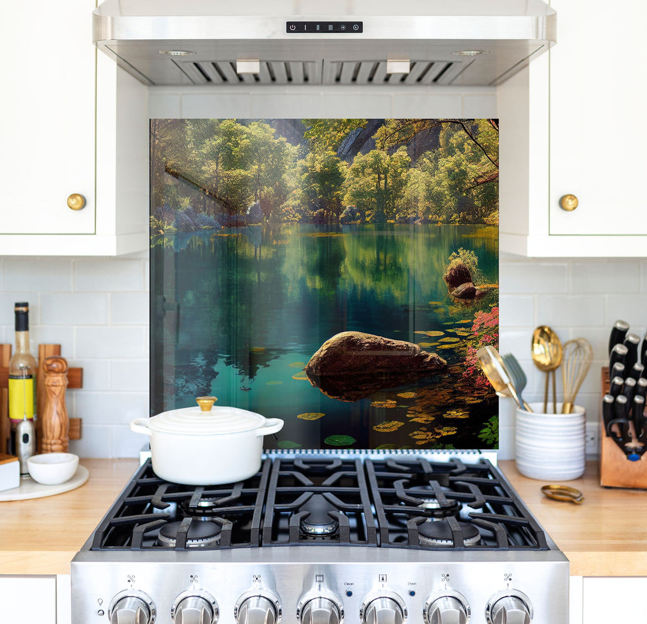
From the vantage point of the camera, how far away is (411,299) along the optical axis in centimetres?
221

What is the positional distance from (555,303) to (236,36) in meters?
1.24

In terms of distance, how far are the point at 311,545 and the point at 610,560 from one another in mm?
626

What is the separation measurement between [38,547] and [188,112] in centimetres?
128

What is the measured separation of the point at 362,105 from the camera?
7.09ft

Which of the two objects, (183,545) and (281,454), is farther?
(281,454)

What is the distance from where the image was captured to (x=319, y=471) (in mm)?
2041

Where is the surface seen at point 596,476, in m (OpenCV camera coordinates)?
(0.77, 0.47, 2.05)

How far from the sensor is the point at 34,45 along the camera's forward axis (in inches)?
69.1

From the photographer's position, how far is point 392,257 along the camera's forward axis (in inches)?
86.4

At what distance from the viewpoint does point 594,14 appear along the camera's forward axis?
1.73 metres

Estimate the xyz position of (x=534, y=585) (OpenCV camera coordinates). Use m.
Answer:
(0.43, 0.56, 1.50)

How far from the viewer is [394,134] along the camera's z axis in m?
2.16

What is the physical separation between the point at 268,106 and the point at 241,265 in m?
0.48

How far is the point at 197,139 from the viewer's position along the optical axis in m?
2.17

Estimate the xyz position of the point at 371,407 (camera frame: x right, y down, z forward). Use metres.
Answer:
(0.15, 0.29, 2.22)

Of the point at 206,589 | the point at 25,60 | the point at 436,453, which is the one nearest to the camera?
the point at 206,589

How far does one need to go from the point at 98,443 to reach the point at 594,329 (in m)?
1.56

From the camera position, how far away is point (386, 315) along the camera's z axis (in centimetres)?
221

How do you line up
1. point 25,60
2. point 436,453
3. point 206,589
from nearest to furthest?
1. point 206,589
2. point 25,60
3. point 436,453

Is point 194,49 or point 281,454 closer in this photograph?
point 194,49

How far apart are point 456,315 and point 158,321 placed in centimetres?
91

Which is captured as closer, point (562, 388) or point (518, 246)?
point (518, 246)
